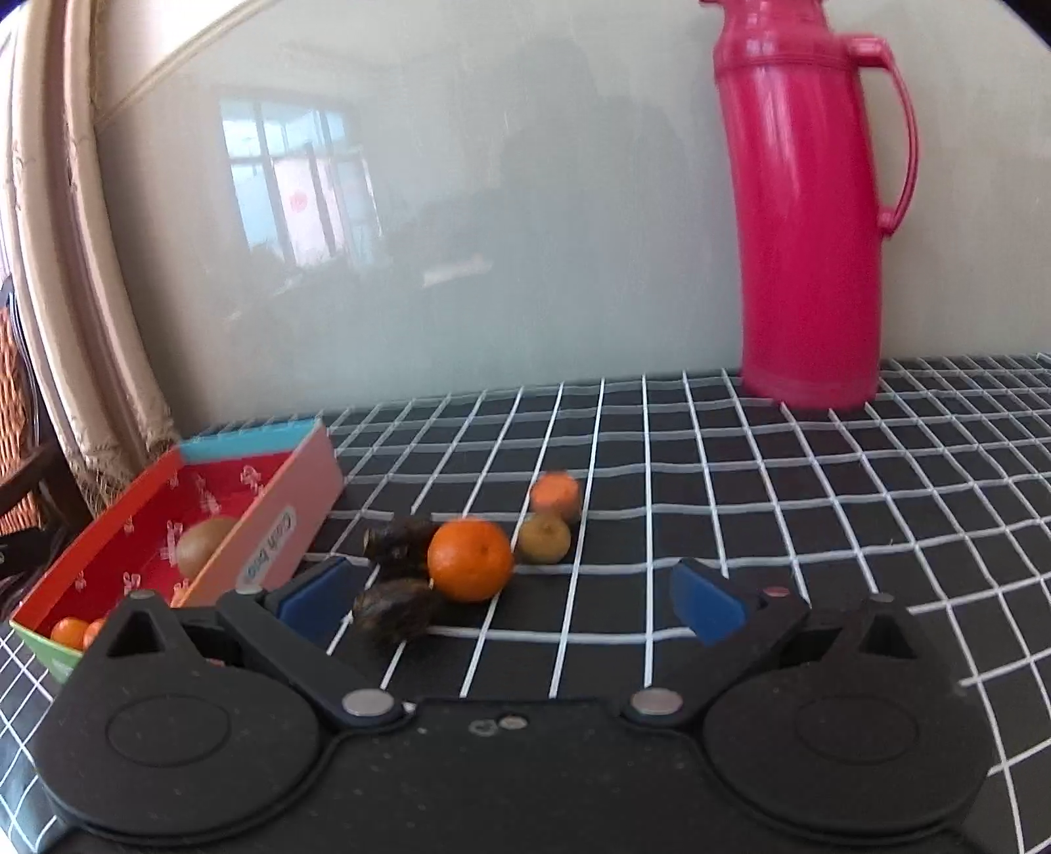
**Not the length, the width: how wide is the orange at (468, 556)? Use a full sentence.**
The physical width of the orange at (468, 556) comes out to 0.042 m.

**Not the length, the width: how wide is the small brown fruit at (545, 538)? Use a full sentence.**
The physical width of the small brown fruit at (545, 538) comes out to 0.028 m.

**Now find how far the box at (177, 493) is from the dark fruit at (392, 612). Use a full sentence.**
Going straight from the dark fruit at (392, 612) to the box at (177, 493) covers 0.287 m.

